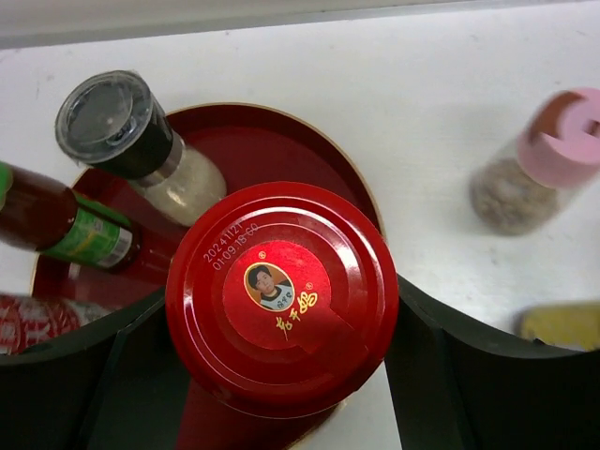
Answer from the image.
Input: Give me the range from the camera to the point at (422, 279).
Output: around 289 millimeters
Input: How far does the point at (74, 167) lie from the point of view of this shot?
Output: around 375 millimeters
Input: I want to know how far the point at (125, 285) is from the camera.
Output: around 325 millimeters
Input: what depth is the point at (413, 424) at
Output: around 97 millimeters
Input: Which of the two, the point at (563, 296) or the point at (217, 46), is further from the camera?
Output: the point at (217, 46)
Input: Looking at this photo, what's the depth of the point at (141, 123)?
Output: around 209 millimeters
